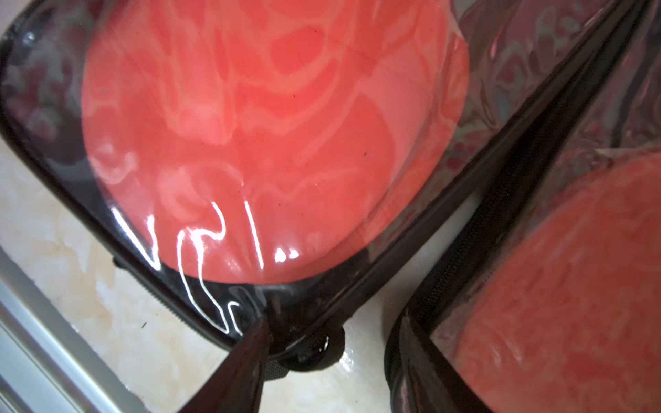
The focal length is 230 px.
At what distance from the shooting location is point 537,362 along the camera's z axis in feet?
0.341

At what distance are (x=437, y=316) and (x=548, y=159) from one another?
0.081 m

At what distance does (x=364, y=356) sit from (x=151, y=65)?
15.9 cm

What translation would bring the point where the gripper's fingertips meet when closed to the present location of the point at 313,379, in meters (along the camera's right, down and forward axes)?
(-0.011, 0.041, 0.031)

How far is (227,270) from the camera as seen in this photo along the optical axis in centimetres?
10.6

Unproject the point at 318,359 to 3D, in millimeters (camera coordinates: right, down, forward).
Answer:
(-6, 73, 114)

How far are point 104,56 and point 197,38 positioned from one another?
3.6 cm

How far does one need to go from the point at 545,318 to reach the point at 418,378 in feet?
0.235

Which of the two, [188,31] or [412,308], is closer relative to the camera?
[188,31]

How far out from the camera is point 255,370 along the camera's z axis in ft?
0.261

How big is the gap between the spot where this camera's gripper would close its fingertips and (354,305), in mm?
17

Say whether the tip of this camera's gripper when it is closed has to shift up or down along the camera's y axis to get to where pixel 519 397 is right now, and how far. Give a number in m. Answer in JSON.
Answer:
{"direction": "down", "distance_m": 0.033}

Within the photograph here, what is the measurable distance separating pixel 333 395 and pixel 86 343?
0.458ft

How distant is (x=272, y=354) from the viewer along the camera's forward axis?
3.95 inches

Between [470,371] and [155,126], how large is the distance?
0.166 metres

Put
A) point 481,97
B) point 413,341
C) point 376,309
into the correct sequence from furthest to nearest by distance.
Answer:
point 376,309 → point 481,97 → point 413,341

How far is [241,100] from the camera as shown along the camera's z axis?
8.7 cm

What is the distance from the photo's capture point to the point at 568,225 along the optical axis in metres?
0.102

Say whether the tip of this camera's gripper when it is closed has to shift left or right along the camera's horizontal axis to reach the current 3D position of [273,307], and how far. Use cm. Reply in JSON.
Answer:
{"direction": "left", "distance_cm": 2.7}

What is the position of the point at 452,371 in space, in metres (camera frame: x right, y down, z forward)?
(0.035, 0.046, 0.067)

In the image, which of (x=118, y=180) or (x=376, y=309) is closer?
(x=118, y=180)

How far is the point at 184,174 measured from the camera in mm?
93

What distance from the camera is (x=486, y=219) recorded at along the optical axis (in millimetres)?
107

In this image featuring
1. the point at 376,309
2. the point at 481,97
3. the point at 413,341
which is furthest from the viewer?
the point at 376,309

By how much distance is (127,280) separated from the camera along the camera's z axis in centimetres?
12.6

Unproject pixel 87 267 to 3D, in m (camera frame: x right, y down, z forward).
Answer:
(-0.134, 0.034, 0.126)
